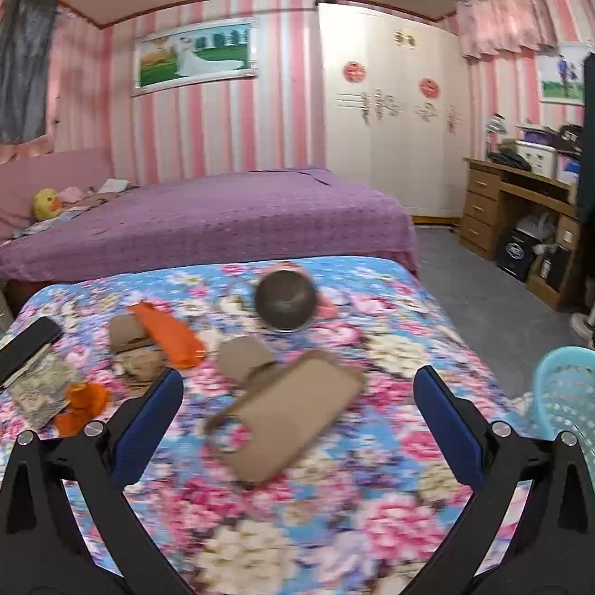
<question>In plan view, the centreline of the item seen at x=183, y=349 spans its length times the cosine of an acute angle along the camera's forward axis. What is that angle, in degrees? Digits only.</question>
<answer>49</answer>
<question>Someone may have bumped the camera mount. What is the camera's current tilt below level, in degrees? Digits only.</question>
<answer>33</answer>
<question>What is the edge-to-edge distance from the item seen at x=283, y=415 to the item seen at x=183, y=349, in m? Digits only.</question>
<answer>0.066</answer>
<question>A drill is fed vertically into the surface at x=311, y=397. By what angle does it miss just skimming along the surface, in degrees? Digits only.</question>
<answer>88</answer>
